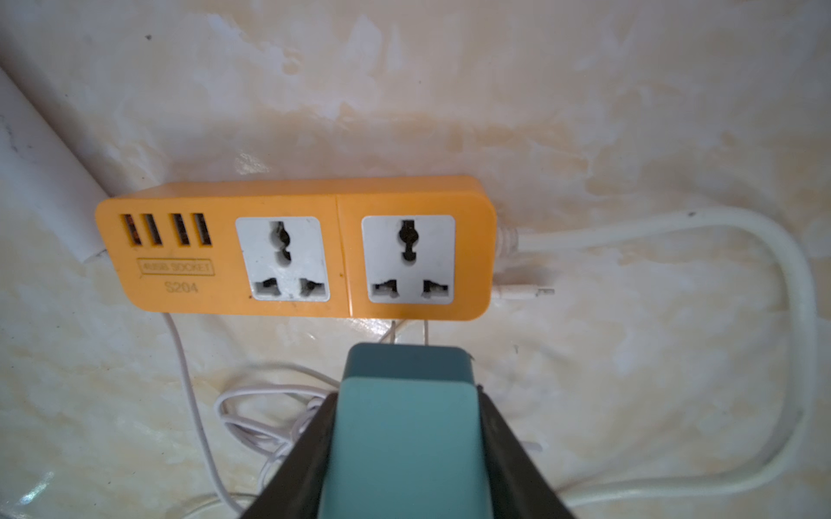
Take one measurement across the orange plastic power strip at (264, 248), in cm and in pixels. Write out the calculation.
Real size ~ 15.1 cm
Endpoints: (107, 248), (494, 248)
Size in pixels = 494 - 107 = 387 px
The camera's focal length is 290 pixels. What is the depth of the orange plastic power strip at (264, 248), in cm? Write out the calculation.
Distance = focal length * real size / size in pixels = 290 * 15.1 / 387 = 11.3 cm
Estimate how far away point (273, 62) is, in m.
0.115
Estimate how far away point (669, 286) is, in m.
0.132
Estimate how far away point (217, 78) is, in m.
0.119
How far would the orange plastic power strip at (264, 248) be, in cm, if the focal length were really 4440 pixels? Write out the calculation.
Distance = focal length * real size / size in pixels = 4440 * 15.1 / 387 = 173.2 cm
